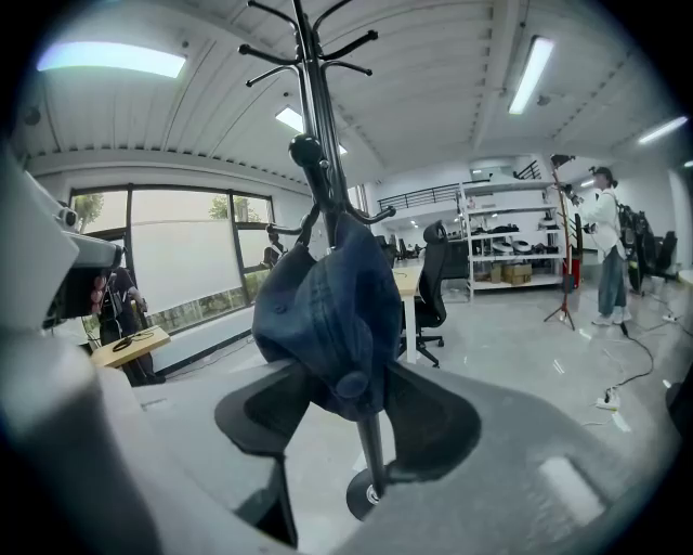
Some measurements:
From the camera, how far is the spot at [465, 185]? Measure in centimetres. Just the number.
206.3
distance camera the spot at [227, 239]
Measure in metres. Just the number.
2.457
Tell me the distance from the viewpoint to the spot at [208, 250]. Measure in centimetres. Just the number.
218.1
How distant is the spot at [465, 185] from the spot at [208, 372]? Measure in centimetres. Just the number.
438.0
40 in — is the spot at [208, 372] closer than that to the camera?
No.
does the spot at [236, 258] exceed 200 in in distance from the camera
No.
